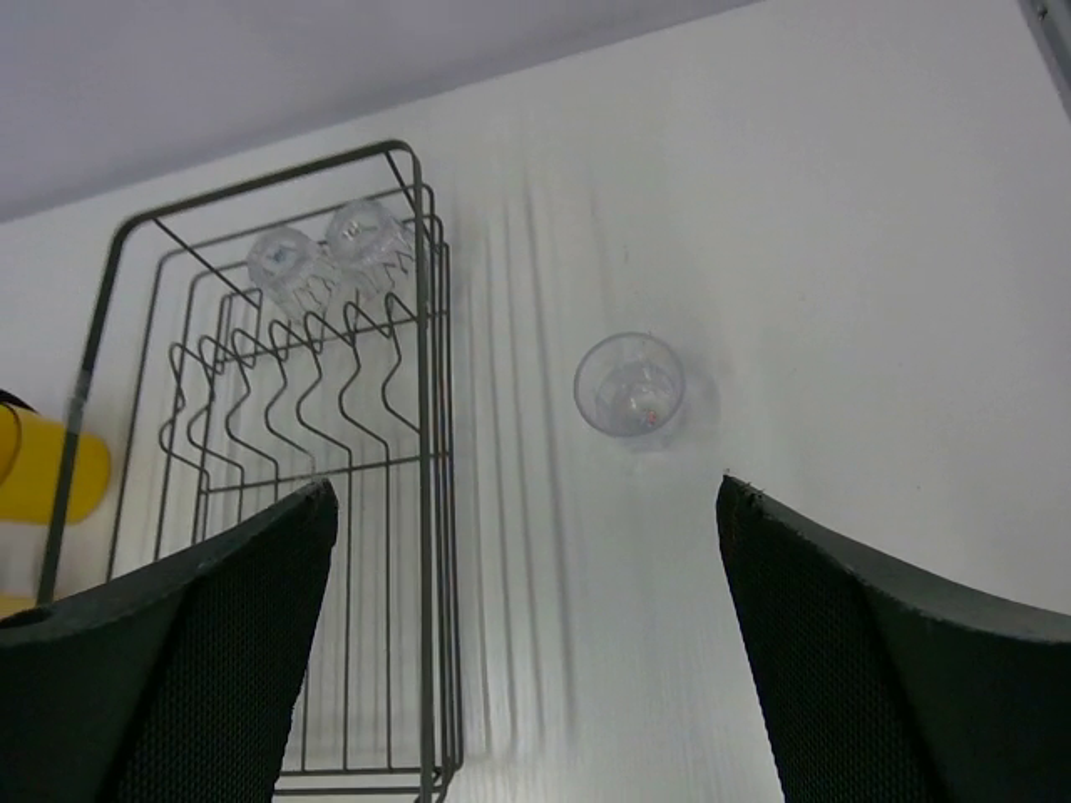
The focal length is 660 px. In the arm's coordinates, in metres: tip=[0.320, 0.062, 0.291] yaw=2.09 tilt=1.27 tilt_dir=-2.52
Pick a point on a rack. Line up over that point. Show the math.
Rack: pixel (255, 402)
Where the gripper would land: (667, 604)
Error right in the picture ≈ -0.316 m
Error up in the picture ≈ 0.165 m
Picture right, in the arm's axes = (cos(yaw), sin(yaw)) = (cos(2.09), sin(2.09)) = (-0.496, 0.868)
Picture up, in the arm's axes = (-sin(yaw), cos(yaw)) = (-0.868, -0.496)
Move = error right × picture right + error up × picture up = -0.316 × (-0.496, 0.868) + 0.165 × (-0.868, -0.496) = (0.014, -0.356) m
Goal = tip + move = (0.320, 0.062) + (0.014, -0.356) = (0.334, -0.294) m
Distance to move = √(0.014² + (-0.356)²) = 0.356 m
Lined up already (within 0.02 m)? 0.356 ≥ 0.02, so no
